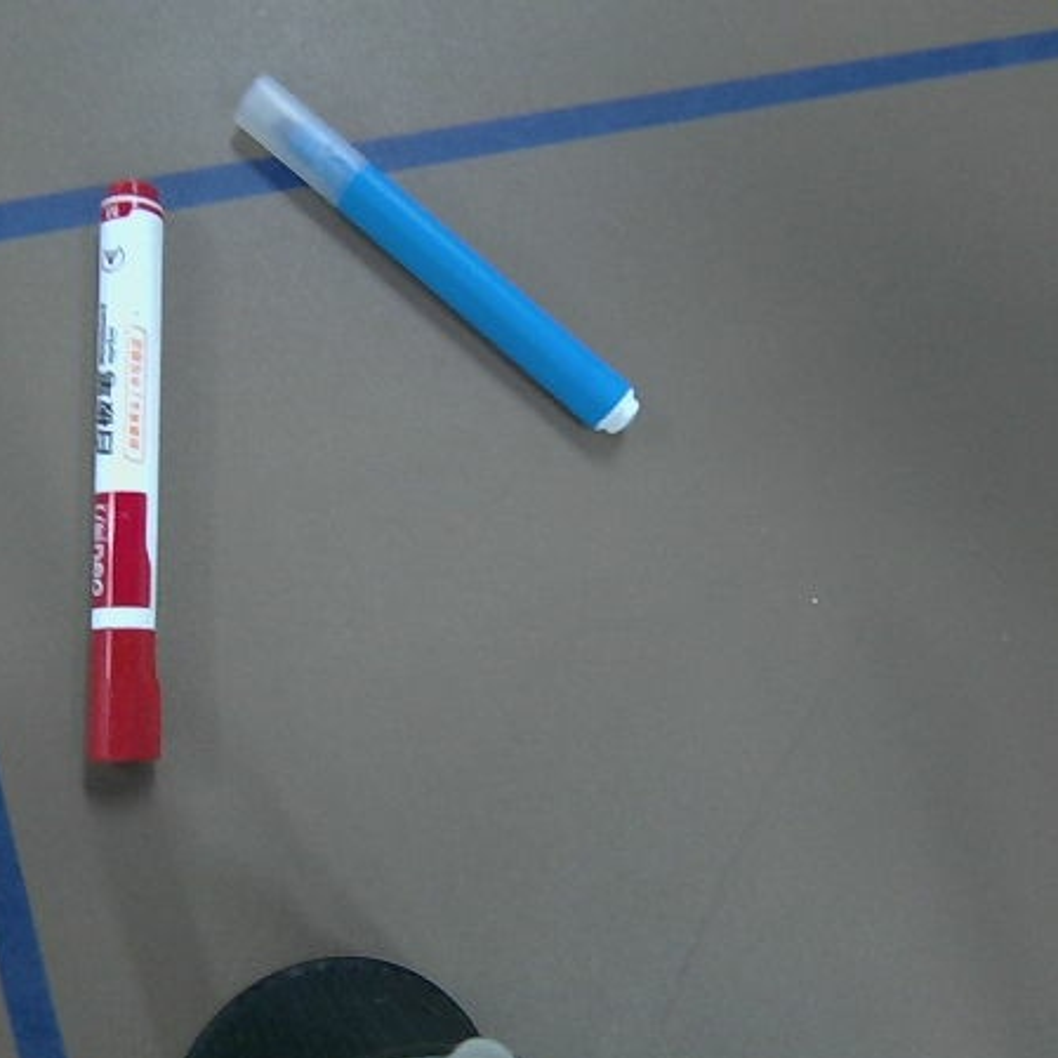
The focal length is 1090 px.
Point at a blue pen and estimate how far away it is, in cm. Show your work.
Position in the image: (368, 199)
Edges: (246, 95), (627, 421)
Apparent span = sqrt((627 - 246)^2 + (421 - 95)^2) = 501 px
True span: about 13.2 cm
Distance from the camera = focal length * true span / apparent span = 1090 * 13.2 / 501 = 28.7 cm
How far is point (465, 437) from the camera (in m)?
0.297
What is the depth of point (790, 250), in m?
0.328
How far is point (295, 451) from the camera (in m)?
0.286
